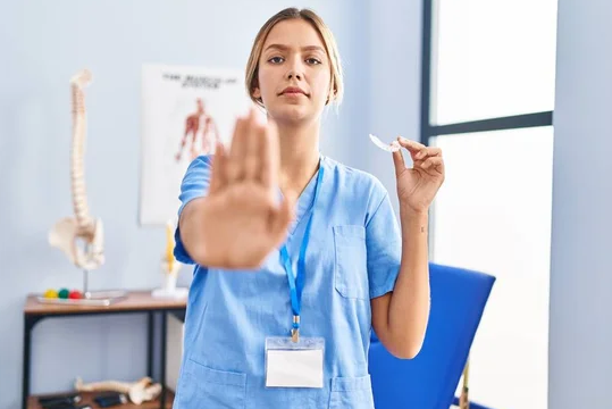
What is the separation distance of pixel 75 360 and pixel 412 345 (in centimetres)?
204

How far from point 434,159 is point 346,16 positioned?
232 centimetres

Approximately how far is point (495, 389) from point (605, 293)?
2.47 feet

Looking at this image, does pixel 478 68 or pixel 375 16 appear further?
pixel 375 16

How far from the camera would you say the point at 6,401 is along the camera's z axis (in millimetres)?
2606

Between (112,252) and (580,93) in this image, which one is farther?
(112,252)

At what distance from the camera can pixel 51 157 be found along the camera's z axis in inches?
104

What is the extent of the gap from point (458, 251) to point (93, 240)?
150 centimetres

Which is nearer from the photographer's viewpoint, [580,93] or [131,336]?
[580,93]

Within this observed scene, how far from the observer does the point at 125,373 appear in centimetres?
279

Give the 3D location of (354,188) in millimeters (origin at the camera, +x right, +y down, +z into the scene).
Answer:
(89, -30, 1148)

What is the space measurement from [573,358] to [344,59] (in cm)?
186

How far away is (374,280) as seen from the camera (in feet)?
3.66

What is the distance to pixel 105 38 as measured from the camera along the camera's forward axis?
8.90ft

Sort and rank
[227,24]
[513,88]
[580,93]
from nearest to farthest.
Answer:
[580,93], [513,88], [227,24]

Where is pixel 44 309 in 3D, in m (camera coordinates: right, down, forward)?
(-0.98, 0.39, 2.35)

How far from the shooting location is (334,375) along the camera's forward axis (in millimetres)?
1050

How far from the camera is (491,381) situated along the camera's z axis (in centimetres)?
243

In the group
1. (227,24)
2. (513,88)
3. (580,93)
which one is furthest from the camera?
(227,24)

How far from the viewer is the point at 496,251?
7.96ft

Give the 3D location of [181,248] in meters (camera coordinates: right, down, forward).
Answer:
(-0.20, 0.07, 1.00)

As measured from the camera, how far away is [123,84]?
9.04 ft

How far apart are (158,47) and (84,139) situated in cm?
56
